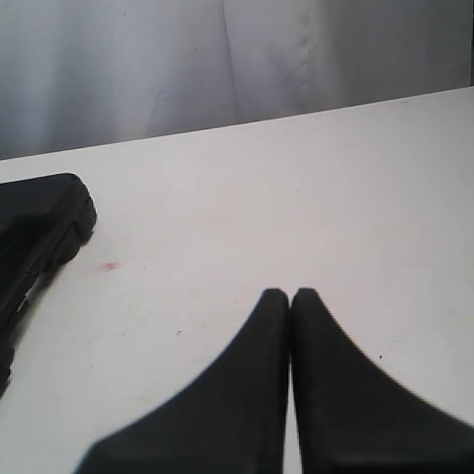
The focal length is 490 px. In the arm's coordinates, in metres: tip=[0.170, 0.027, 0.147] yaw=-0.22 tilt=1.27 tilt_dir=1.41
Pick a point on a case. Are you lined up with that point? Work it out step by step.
Case: at (12, 242)
Going straight down, the gripper lands: below the image
Gap right in the image ~ -0.270 m
Gap up in the image ~ 0.263 m
Image right, in the arm's axes = (cos(yaw), sin(yaw)) = (cos(-0.22), sin(-0.22)) = (0.976, -0.218)
Image up, in the arm's axes = (-sin(yaw), cos(yaw)) = (0.218, 0.976)
Move = gap right * image right + gap up * image up = -0.270 * (0.976, -0.218) + 0.263 * (0.218, 0.976) = (-0.206, 0.316) m
New position = tip + move = (0.170, 0.027) + (-0.206, 0.316) = (-0.036, 0.343) m
Distance to move = sqrt((-0.206)**2 + 0.316**2) = 0.377 m
Lined up (within 0.02 m)? 0.377 >= 0.02, so no
